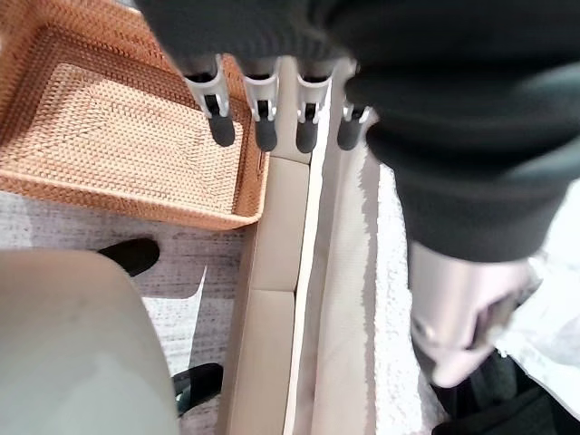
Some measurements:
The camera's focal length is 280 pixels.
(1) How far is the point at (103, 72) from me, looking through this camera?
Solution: 492 mm
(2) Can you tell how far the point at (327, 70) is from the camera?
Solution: 110 mm
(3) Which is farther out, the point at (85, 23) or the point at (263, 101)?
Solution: the point at (85, 23)
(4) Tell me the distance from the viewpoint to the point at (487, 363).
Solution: 305 mm
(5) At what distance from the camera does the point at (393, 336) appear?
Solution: 344 mm
